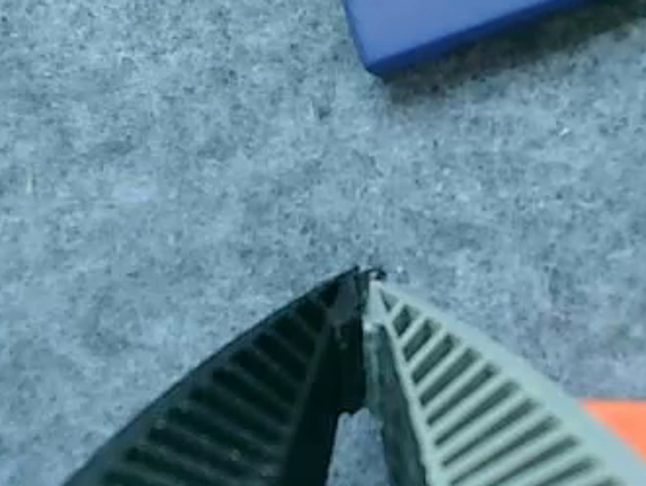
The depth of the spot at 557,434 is 9.0 centimetres.
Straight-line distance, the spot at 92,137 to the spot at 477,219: 6.2 centimetres.
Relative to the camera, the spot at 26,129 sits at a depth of 14.5 centimetres.
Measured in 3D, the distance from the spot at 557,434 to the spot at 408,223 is 4.9 centimetres.
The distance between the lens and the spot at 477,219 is 13.0 centimetres.
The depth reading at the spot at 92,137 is 14.2 centimetres.
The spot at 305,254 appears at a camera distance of 13.6 centimetres.
